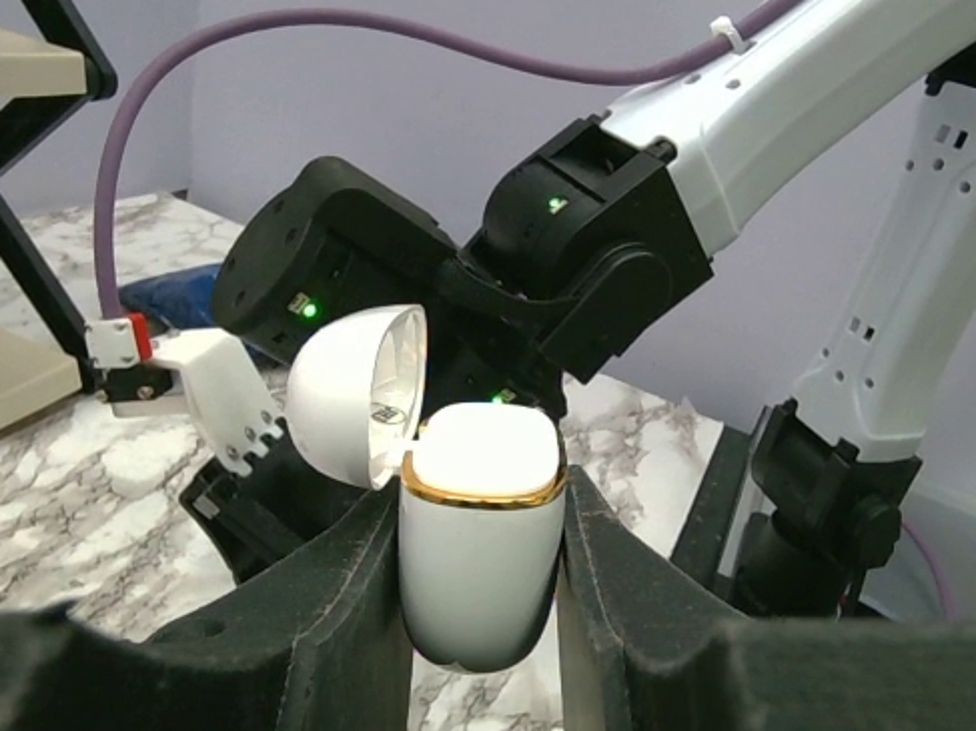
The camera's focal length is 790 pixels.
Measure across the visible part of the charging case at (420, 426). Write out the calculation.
Real size ≈ 5.7 cm
Edges: (353, 314), (542, 631)
Size in the image = √((542 - 353)² + (631 - 314)²) = 369 px
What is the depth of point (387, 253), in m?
0.262
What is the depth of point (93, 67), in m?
0.454
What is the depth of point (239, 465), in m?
0.317
